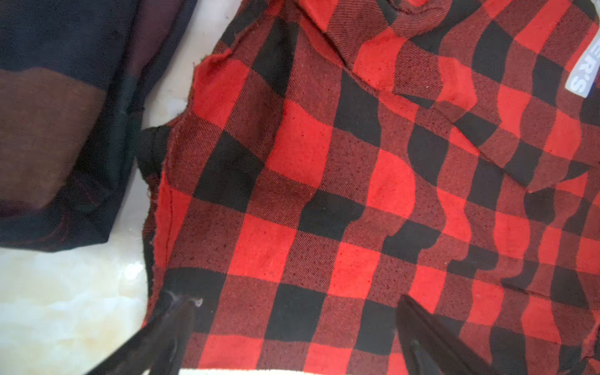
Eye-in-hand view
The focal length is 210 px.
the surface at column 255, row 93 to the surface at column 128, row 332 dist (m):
0.157
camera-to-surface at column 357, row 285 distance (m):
0.162
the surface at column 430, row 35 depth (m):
0.156
